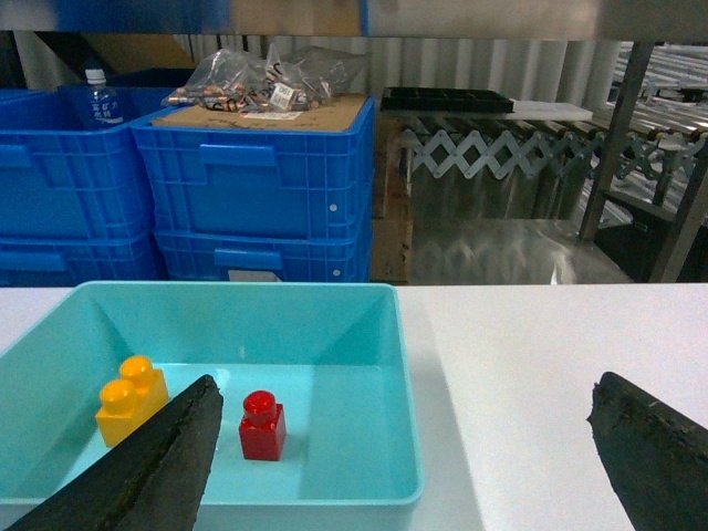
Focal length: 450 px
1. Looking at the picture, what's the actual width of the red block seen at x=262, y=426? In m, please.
0.037
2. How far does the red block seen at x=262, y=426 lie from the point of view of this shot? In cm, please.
35.7
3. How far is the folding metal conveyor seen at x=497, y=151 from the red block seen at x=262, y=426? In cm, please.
138.1
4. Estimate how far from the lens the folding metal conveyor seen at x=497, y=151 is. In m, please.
1.503
